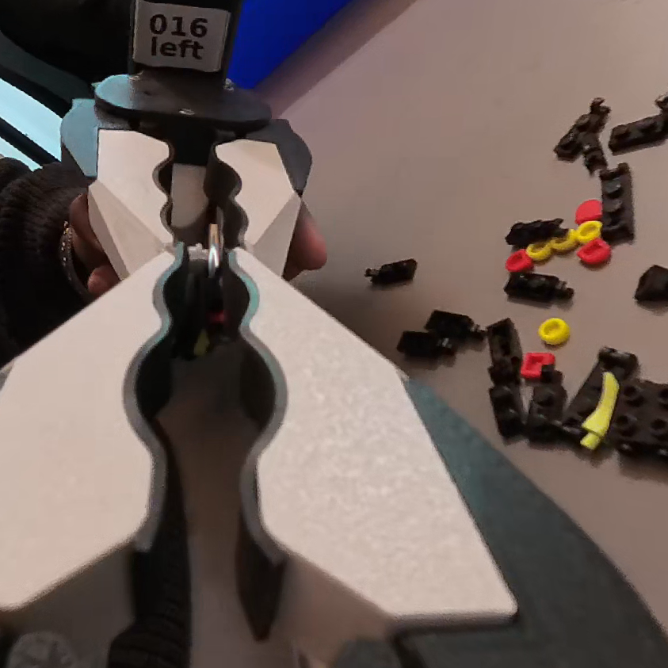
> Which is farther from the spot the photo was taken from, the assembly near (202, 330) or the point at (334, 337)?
the assembly near (202, 330)
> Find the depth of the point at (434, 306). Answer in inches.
roughly 9.9 inches
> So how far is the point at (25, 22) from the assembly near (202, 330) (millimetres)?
roughly 1046 millimetres
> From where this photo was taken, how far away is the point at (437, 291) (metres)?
roughly 0.255 metres
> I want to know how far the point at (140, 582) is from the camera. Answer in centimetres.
roughly 6.9 centimetres
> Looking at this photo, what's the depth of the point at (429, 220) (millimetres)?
roughly 280 millimetres
